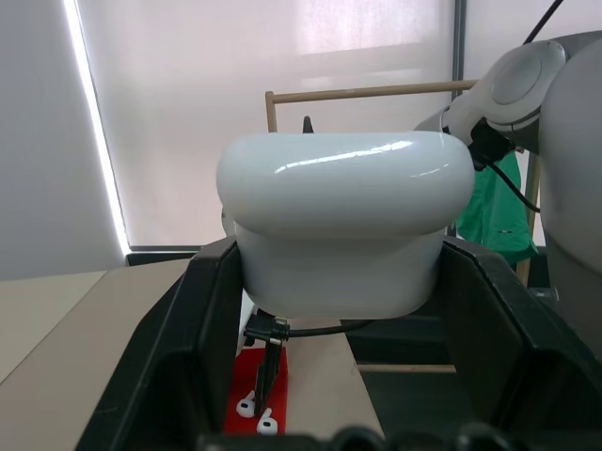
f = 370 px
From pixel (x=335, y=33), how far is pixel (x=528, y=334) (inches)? around 45.0 inches
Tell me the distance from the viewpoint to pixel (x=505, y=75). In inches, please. around 11.2 inches
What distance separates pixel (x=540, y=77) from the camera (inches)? around 10.3 inches
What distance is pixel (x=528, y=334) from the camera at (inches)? around 2.4 inches
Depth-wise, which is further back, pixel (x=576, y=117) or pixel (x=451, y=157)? pixel (x=576, y=117)
